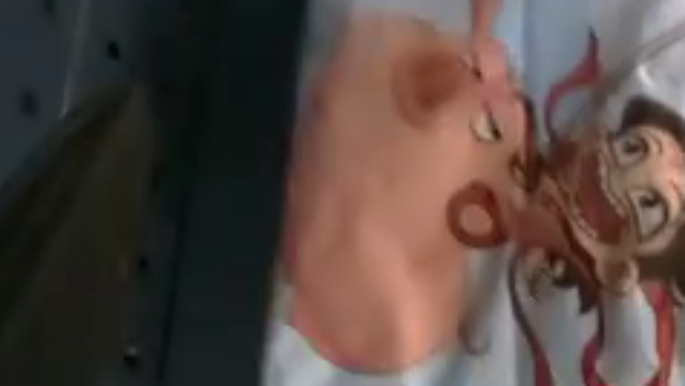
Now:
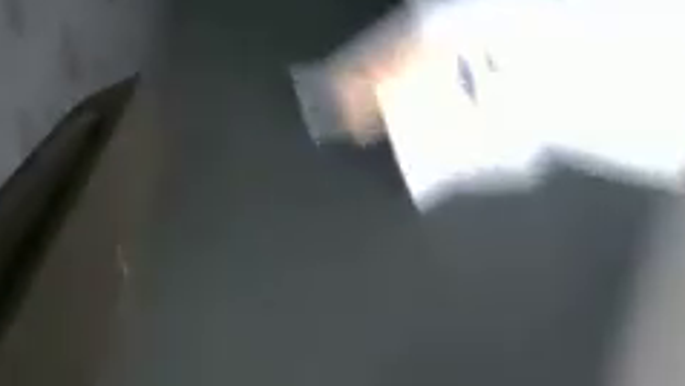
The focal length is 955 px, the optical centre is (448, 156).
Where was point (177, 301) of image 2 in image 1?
out of view
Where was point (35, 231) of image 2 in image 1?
on the gripper
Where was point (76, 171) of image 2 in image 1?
on the gripper
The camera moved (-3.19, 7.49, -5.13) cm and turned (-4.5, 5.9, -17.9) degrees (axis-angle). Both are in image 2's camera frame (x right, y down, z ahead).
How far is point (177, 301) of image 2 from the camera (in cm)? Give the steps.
Same point in image 1: out of view, so can't triangulate
Depth by eye ~ 26.3 cm
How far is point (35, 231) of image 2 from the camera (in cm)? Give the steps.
Same point in image 1: it moves with the camera, so can't triangulate
Depth by eye ~ 9.7 cm
